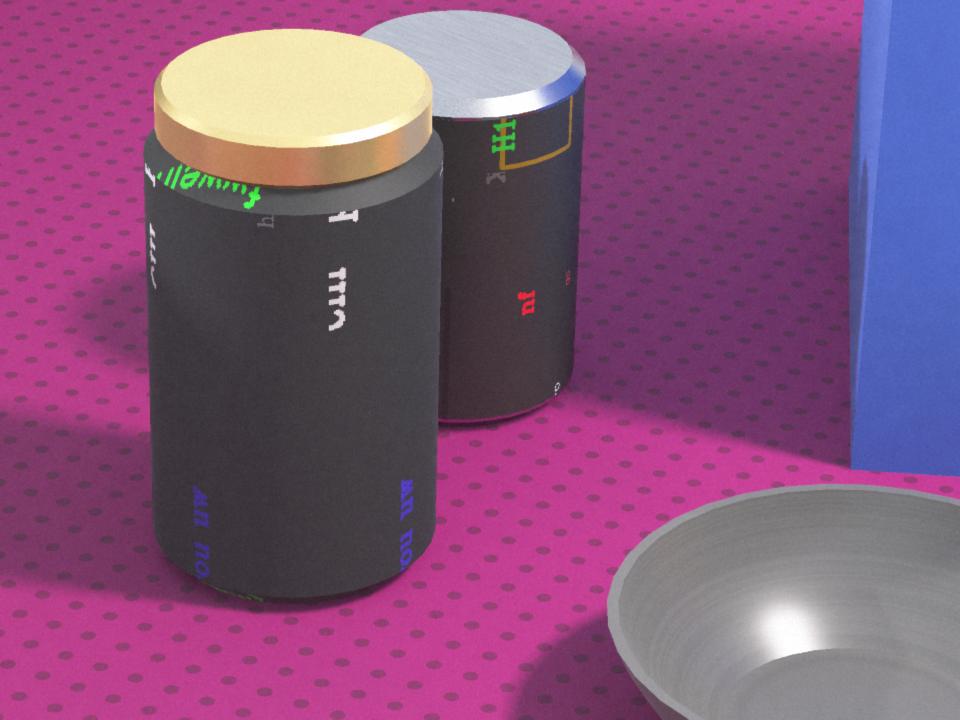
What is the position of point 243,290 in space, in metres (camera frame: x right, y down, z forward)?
(-0.063, -0.018, 0.905)

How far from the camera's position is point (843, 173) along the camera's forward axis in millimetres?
1212

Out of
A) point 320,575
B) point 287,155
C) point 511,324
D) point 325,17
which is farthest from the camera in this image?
point 325,17

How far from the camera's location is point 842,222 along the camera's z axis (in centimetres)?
117.7

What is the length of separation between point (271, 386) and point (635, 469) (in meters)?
0.152

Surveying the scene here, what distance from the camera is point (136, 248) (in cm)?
114.7

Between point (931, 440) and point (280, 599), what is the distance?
0.681ft

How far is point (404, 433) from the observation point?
0.942 meters

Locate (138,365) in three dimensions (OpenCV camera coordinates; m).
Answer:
(-0.108, 0.002, 1.076)

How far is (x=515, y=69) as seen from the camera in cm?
101.4

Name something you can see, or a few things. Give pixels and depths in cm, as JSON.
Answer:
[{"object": "jar", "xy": [293, 313], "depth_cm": 90.7}]

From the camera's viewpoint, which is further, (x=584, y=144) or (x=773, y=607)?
(x=584, y=144)

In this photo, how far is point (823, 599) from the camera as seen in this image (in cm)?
94.2

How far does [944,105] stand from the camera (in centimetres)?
97.1

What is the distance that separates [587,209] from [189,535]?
0.907 ft

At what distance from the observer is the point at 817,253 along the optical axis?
115.6cm

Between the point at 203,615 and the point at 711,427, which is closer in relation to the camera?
the point at 203,615

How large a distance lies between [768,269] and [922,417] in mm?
139
